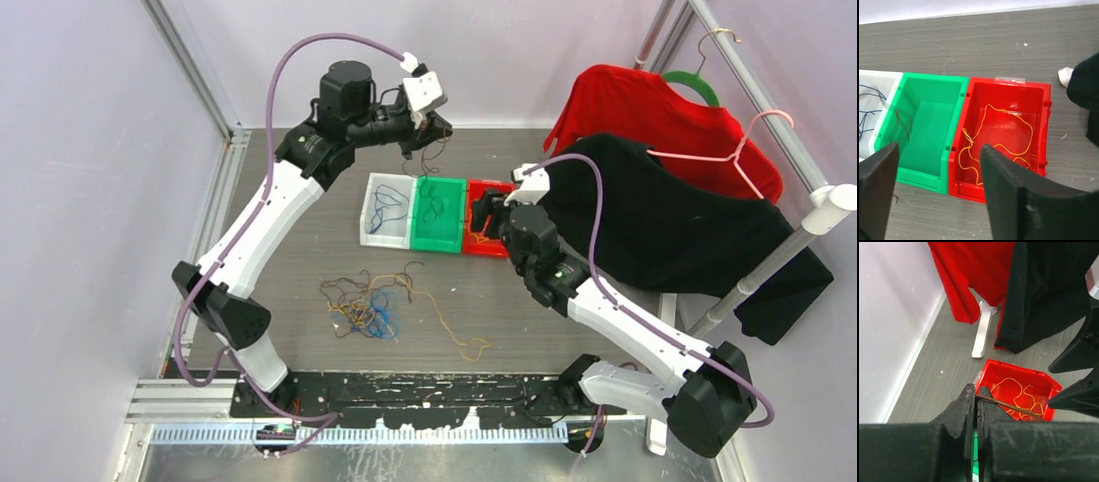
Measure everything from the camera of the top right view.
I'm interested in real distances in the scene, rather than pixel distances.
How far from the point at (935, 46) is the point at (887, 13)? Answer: 20.1 centimetres
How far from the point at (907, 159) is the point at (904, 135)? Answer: 4.4 centimetres
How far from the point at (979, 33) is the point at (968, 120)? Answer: 26.1 centimetres
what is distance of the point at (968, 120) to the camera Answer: 34.0 centimetres
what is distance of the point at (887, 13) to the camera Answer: 57.2 centimetres
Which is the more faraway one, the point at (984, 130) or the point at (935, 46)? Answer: the point at (935, 46)
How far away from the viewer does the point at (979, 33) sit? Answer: 51.0 centimetres
